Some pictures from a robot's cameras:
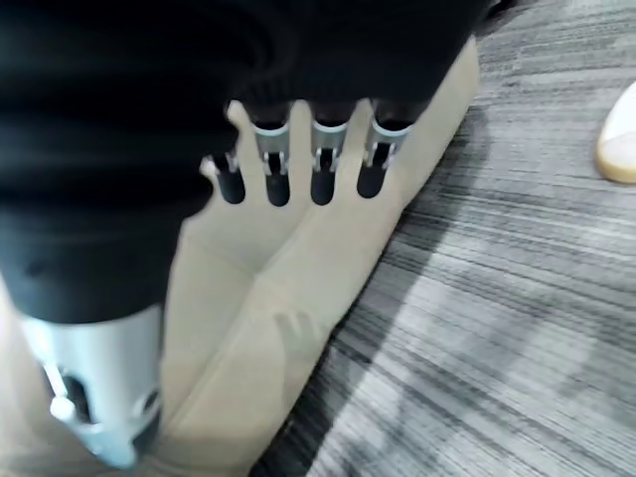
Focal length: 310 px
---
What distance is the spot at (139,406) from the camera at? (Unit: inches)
~3.6 inches
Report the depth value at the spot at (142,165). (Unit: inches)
~2.3 inches
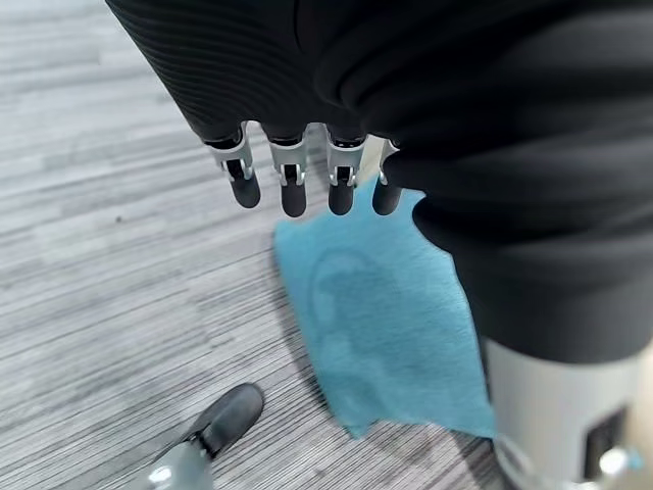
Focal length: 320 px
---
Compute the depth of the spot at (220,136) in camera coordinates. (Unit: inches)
~4.5 inches
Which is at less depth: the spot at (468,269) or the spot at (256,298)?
The spot at (468,269)
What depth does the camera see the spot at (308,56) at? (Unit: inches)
~2.7 inches
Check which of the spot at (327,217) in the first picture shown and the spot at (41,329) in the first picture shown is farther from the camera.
The spot at (327,217) in the first picture shown
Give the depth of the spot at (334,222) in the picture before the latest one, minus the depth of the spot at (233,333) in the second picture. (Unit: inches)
-8.5 inches
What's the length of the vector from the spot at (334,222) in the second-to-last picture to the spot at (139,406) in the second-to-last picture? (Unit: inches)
~12.2 inches
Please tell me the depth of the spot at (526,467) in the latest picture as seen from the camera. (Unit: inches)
~2.9 inches
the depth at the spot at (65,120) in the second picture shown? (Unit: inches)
~26.1 inches
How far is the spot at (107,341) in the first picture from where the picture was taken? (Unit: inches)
~3.0 inches
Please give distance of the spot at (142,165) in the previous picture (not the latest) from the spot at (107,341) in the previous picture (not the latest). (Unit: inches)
~1.8 inches
